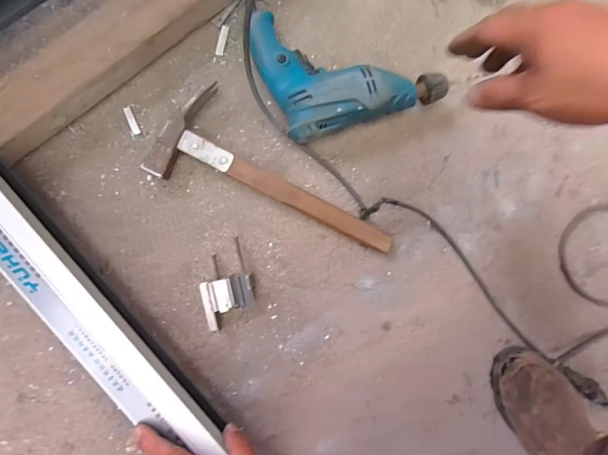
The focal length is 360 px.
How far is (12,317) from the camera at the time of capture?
43.0cm

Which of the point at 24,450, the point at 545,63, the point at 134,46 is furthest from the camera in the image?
the point at 24,450

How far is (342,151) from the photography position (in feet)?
1.578

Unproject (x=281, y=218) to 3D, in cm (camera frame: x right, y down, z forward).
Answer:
(-3.0, -1.2, 47.1)

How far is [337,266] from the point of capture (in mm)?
482

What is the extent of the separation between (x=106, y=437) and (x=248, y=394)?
18.8 cm

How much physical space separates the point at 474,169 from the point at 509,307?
20.4 centimetres

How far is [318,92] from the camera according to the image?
1.369ft

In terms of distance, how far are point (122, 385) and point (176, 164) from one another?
25.5 cm

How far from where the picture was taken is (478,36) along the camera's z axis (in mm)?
262

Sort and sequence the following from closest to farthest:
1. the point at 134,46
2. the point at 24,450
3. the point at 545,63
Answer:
the point at 545,63, the point at 134,46, the point at 24,450

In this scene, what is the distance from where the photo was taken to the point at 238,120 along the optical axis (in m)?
0.464

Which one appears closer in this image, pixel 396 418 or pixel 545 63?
pixel 545 63

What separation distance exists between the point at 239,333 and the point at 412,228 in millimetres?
271

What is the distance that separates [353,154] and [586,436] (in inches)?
18.48

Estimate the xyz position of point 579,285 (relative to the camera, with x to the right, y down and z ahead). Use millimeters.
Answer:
(399, 84, 518)

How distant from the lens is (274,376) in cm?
47.2

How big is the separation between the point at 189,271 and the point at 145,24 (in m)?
0.290

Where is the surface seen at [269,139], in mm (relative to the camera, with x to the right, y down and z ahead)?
(-46, -115, 469)

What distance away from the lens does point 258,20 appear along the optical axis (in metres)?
0.438

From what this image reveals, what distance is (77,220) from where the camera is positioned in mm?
436

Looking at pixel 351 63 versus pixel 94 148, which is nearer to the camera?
pixel 94 148
